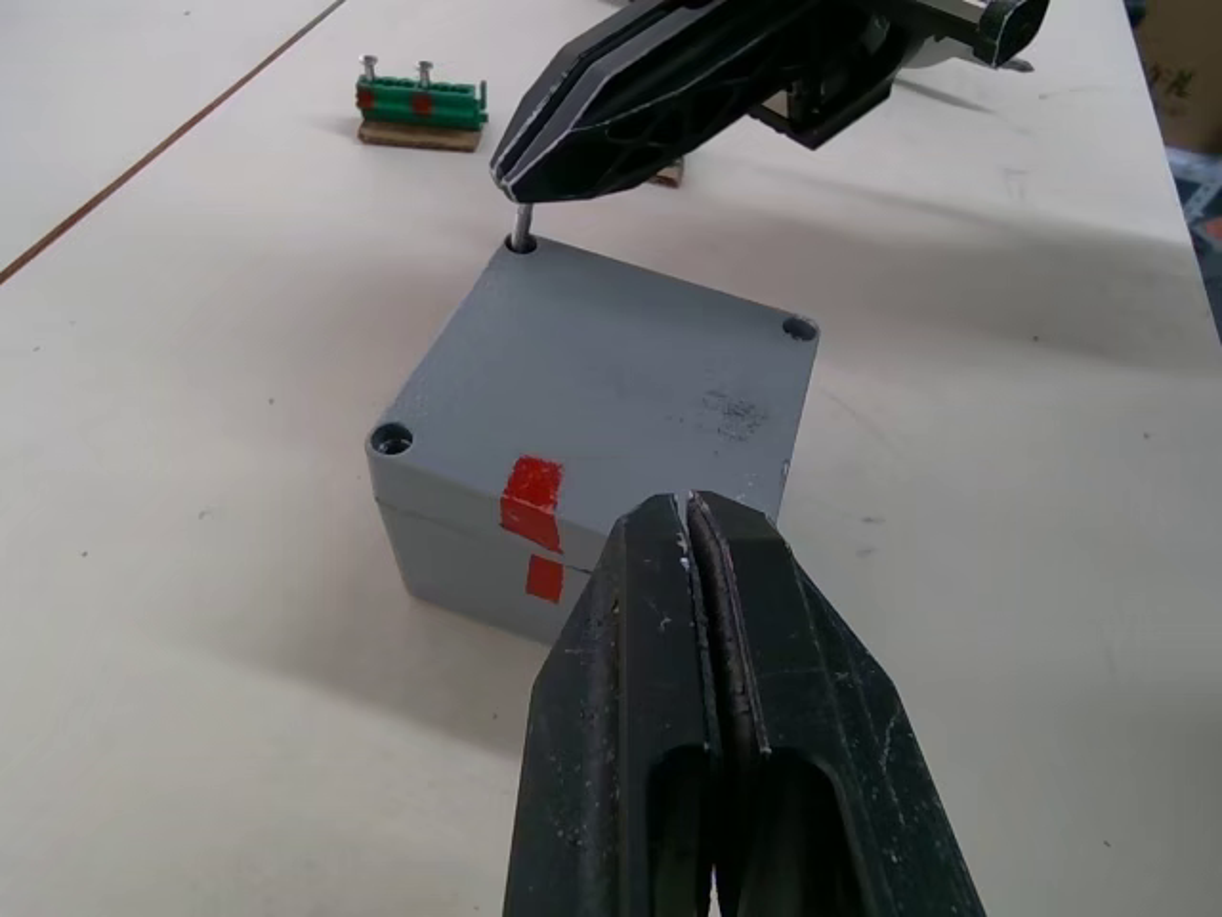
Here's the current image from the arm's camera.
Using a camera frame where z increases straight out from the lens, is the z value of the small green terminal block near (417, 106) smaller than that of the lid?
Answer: no
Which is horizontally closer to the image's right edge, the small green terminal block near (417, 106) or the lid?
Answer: the lid
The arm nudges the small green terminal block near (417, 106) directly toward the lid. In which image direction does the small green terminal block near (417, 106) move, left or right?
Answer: right
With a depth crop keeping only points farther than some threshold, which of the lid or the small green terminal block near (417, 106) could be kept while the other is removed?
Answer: the small green terminal block
